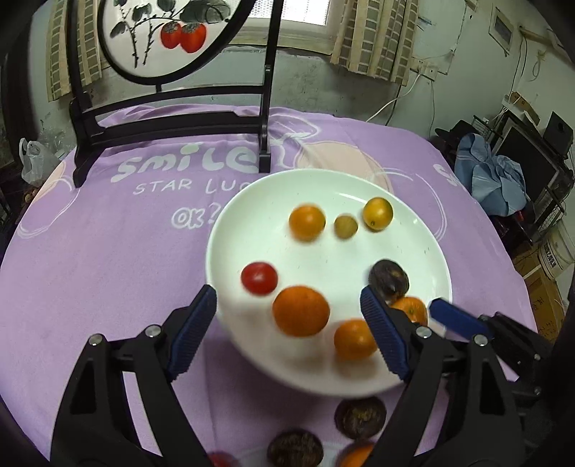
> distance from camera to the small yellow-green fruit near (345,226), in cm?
22.9 centimetres
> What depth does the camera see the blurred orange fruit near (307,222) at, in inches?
8.4 inches
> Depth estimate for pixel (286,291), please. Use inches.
6.3 inches
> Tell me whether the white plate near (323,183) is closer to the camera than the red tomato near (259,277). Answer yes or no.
no
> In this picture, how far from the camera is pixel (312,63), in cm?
71.7 centimetres
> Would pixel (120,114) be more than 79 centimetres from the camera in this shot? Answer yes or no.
no
